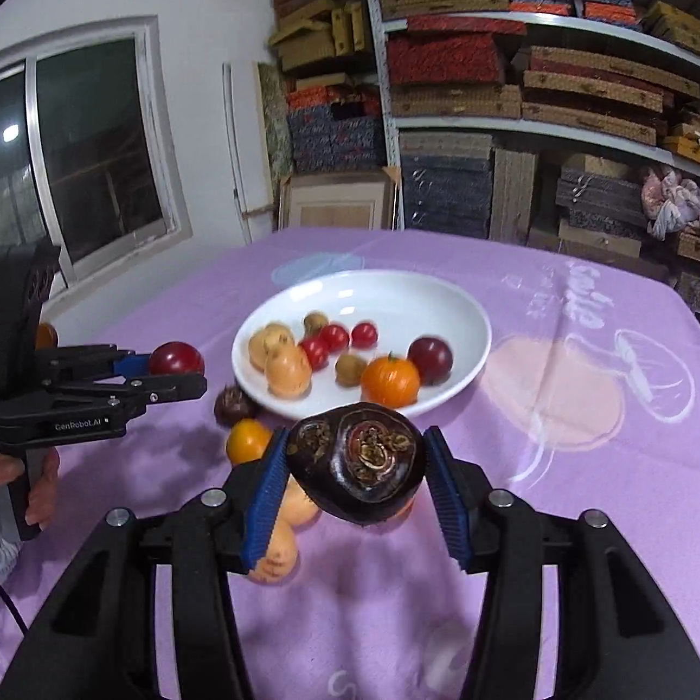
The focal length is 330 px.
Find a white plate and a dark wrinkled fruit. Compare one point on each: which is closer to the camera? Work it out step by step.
White plate: pixel (408, 307), depth ≈ 39.6 cm
Dark wrinkled fruit: pixel (356, 458), depth ≈ 10.6 cm
Compare the depths: 10.6 < 39.6
Closer to the camera: dark wrinkled fruit
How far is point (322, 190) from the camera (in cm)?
142.9
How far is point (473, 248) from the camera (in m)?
0.59
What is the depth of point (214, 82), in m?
1.07
